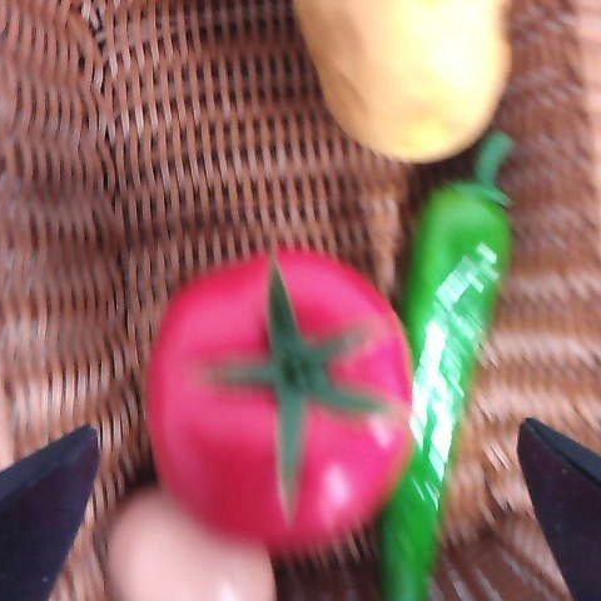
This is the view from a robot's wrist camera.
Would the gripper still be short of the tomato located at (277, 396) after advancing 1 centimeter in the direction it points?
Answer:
yes
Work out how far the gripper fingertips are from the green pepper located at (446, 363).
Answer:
I'd put it at 8.4 centimeters.
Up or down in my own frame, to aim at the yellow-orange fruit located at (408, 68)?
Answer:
Should be up.
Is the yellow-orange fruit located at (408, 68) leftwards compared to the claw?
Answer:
no
